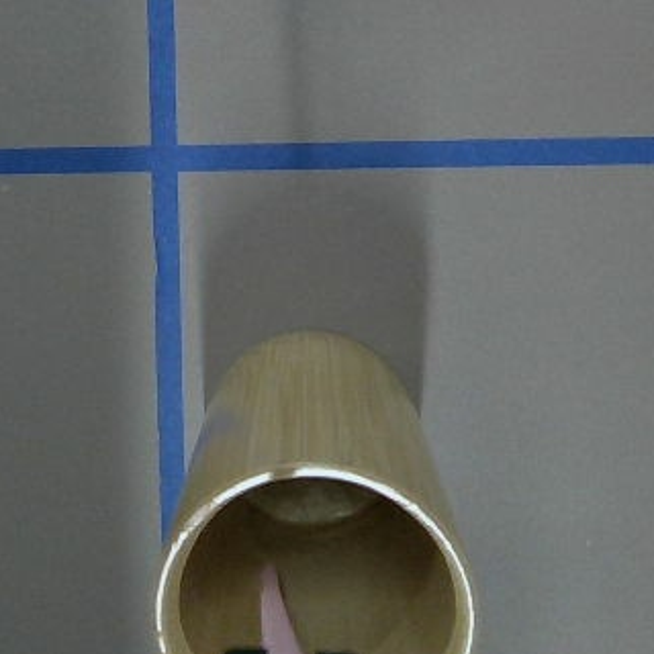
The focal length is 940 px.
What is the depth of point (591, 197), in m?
0.344
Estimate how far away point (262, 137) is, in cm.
35.1
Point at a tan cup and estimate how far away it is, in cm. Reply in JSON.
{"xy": [299, 409], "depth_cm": 26.6}
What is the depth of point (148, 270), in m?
0.361
